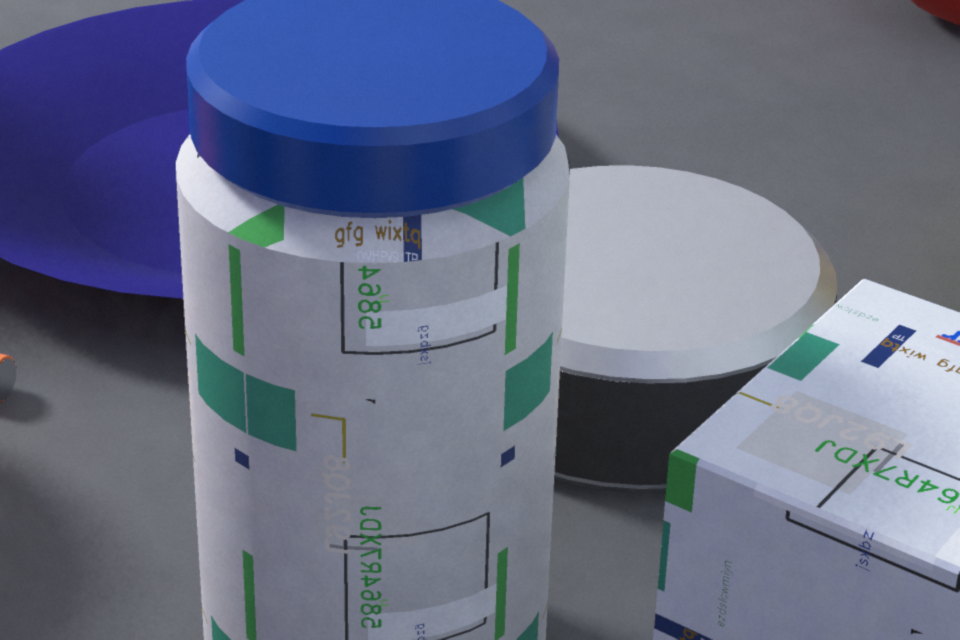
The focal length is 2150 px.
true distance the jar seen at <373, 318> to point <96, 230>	8.5 inches
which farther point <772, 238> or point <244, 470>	point <772, 238>
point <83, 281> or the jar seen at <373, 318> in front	the jar seen at <373, 318>
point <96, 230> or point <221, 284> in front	point <221, 284>
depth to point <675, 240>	18.1 inches
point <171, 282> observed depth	19.0 inches
